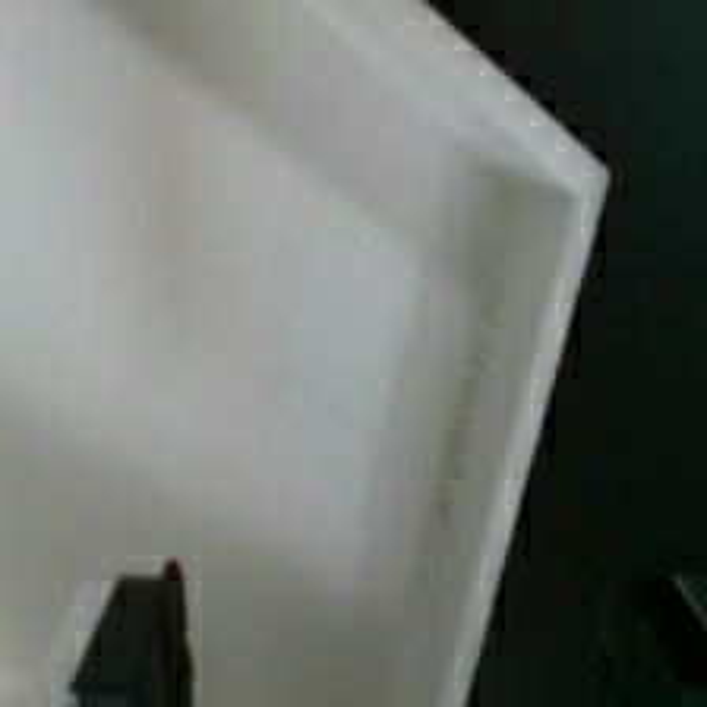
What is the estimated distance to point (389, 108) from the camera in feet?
0.469

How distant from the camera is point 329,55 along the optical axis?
139 mm
